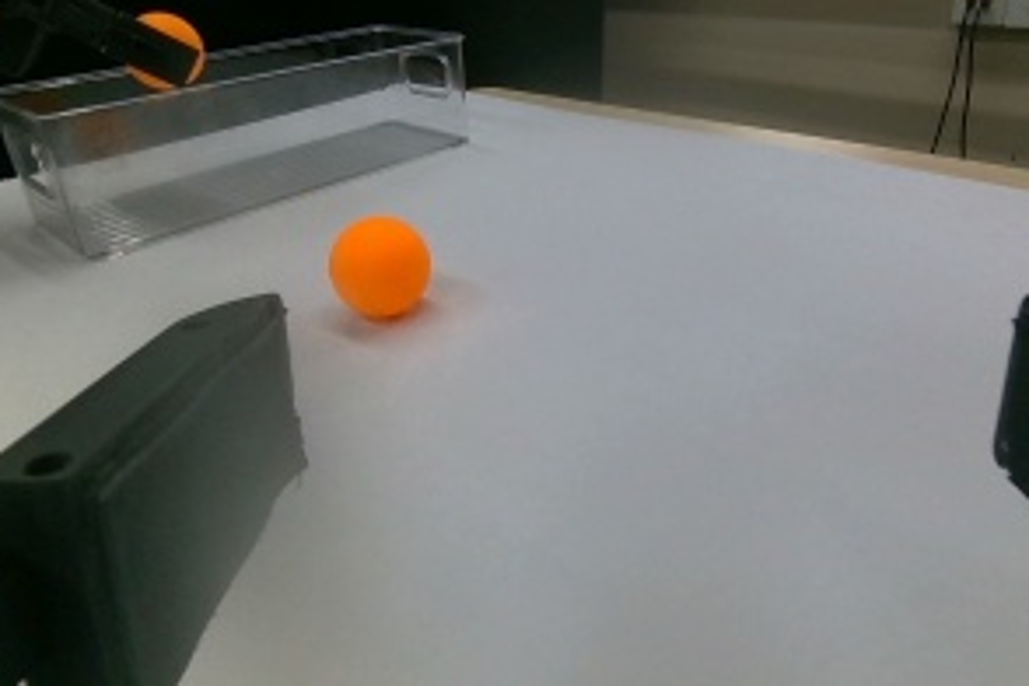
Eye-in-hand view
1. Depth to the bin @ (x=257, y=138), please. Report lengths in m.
Roughly 0.415 metres.
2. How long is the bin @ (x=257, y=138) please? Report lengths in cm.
I make the bin @ (x=257, y=138) about 25.5 centimetres.
